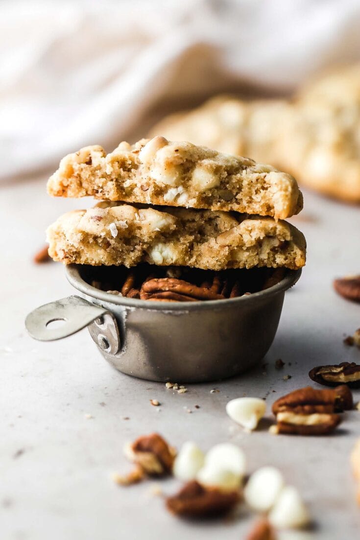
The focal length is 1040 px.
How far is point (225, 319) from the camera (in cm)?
33.6
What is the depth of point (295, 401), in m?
0.32
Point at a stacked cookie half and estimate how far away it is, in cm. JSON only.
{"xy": [175, 209], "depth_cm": 35.7}
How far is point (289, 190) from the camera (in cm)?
34.0
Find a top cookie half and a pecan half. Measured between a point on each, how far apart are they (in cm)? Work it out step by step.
Top cookie half: pixel (177, 179), depth: about 34.2 cm
Pecan half: pixel (178, 288), depth: about 33.9 cm
Offset across the image: about 3.6 cm
Depth offset = 34.2 - 33.9 = 0.3 cm
Total distance = sqrt(offset across the image^2 + depth offset^2) = sqrt(3.6^2 + 0.3^2) = 3.6 cm
